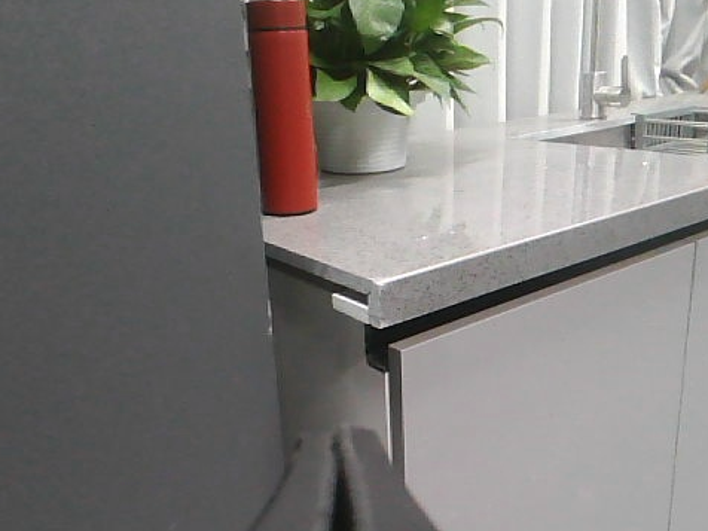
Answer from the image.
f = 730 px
### Tell me the distance from the camera to point <365, 182>. Say it as you would aloud.
One hundred ten centimetres.

### Depth estimate for point <583, 338>, please. Say it as you would aloud.
Eighty-seven centimetres.

### I need to know which is nearer the camera, point <380, 107> or point <313, 473>.
Point <313, 473>.

### What is the distance between the camera and point <298, 149>? Say it as you would aloud.
Ninety centimetres.

### How far does point <610, 293> lie from the point of view of this shot? Say it as you would aloud.
Eighty-eight centimetres.

### Give the 3D distance separating point <298, 149> and point <610, 293>. Say it as you would aloud.
Forty-one centimetres.

### Let me know the depth of point <573, 319>. Say it as you would aloud.
Eighty-five centimetres.

